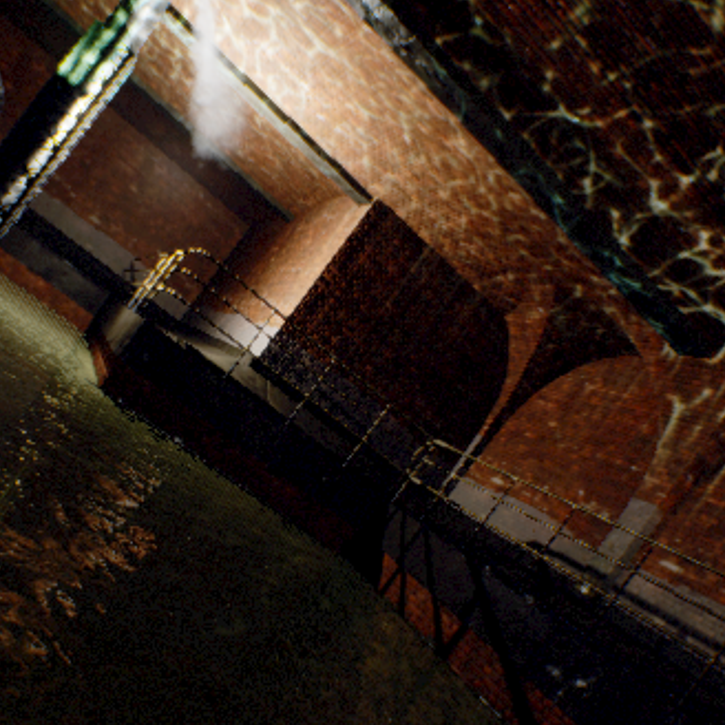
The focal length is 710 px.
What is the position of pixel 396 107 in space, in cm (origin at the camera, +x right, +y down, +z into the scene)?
(43, -375, 1095)

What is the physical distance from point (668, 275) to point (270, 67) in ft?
23.0

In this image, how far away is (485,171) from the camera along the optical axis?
10.8 metres

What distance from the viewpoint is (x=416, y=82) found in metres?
9.67

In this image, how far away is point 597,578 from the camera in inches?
417

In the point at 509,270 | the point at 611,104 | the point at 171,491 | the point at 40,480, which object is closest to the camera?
the point at 611,104

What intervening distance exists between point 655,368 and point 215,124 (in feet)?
35.7

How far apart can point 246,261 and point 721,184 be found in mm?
13576

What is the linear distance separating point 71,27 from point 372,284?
361 inches

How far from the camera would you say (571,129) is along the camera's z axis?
27.9 ft

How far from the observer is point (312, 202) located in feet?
56.4

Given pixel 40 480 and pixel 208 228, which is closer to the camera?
pixel 40 480

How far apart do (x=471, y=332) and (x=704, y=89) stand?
7910 millimetres

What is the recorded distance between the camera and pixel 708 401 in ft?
35.0

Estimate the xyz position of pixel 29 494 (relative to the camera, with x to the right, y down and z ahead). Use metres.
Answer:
(-4.83, 1.91, 9.64)

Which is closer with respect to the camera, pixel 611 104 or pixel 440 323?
pixel 611 104

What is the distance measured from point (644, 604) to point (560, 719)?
3.41 metres

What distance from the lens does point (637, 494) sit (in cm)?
1105

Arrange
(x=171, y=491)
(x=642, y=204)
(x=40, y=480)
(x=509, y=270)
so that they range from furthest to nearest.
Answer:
(x=509, y=270) → (x=171, y=491) → (x=40, y=480) → (x=642, y=204)

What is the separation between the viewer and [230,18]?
11457mm

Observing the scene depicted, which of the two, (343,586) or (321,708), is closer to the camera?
(321,708)

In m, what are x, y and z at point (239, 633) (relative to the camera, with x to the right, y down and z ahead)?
(-2.05, 4.47, 11.16)

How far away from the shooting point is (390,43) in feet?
28.4
